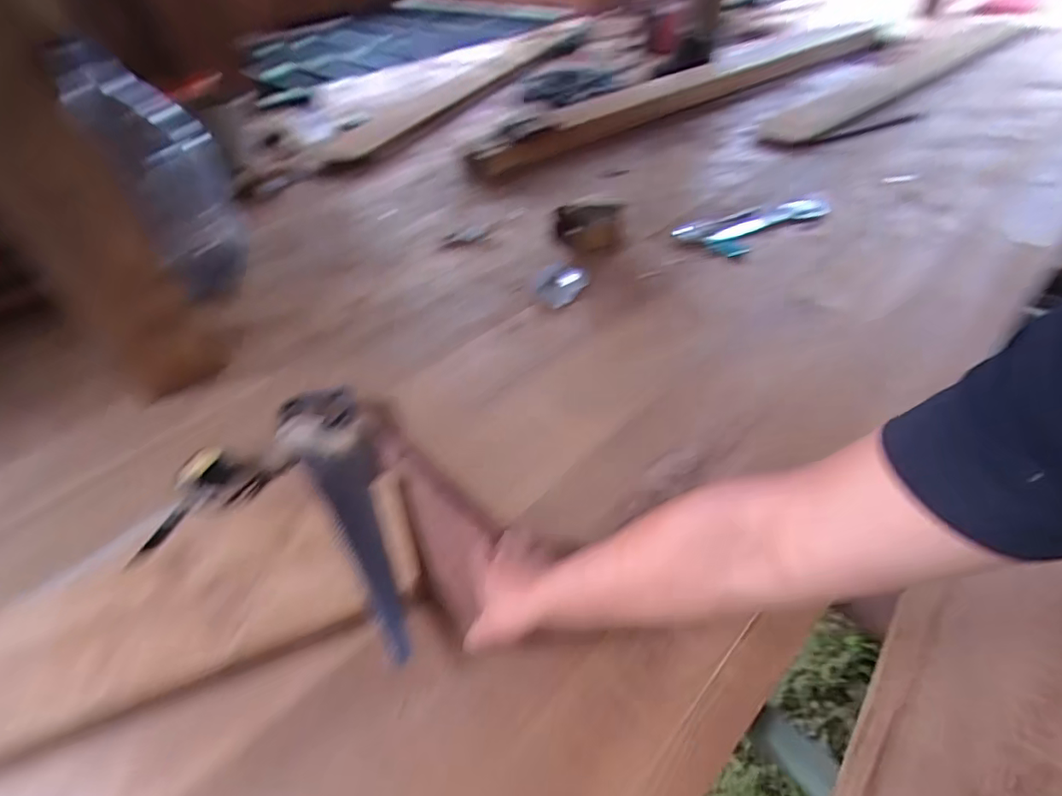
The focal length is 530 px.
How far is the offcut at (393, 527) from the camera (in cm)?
68.3
